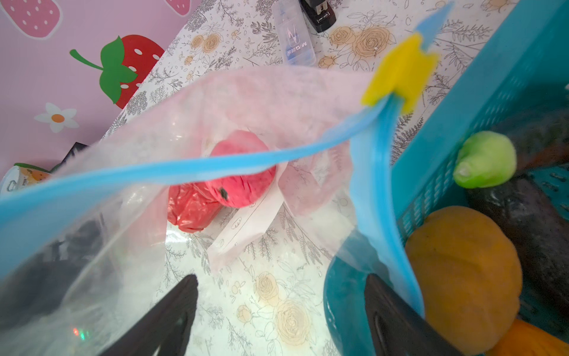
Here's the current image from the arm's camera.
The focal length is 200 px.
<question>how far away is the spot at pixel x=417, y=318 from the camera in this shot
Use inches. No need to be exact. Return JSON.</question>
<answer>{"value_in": 3}</answer>
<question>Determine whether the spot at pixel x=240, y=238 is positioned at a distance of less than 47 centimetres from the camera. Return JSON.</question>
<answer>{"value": true}</answer>
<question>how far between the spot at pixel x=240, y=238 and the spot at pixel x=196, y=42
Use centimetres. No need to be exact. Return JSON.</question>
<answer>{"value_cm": 37}</answer>
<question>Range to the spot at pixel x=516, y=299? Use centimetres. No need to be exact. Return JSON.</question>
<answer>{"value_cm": 11}</answer>
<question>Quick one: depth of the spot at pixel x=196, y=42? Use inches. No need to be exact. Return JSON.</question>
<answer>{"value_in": 15}</answer>
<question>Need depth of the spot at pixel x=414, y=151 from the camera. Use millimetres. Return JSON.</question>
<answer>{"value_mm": 107}</answer>
